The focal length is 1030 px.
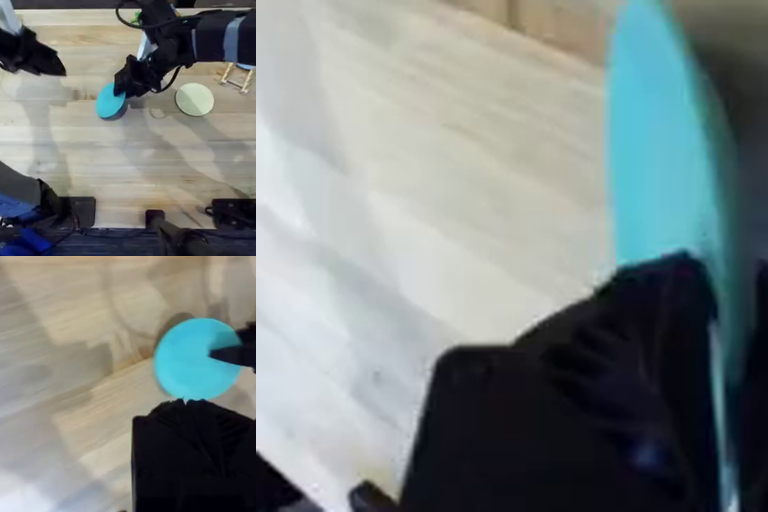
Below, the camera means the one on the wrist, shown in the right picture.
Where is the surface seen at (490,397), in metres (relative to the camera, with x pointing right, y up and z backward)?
(-0.002, -0.020, -0.148)

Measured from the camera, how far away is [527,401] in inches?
5.73

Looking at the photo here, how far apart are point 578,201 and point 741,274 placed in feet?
0.44

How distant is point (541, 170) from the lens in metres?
0.31

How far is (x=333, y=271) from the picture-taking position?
0.46 metres

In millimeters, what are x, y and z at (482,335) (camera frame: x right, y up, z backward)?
(-10, -29, -383)

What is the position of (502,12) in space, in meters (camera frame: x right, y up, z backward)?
(-0.002, 0.067, -0.285)

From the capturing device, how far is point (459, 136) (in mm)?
331

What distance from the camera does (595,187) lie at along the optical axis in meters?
0.29

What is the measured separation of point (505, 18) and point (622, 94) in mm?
68

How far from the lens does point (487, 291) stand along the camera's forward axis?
36.4 centimetres

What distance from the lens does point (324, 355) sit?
509 millimetres

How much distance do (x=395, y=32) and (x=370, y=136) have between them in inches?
2.15

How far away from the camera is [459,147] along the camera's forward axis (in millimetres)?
334

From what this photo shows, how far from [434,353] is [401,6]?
0.15m

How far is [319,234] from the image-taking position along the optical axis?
448mm

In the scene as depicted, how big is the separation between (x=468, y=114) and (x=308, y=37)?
0.09 meters
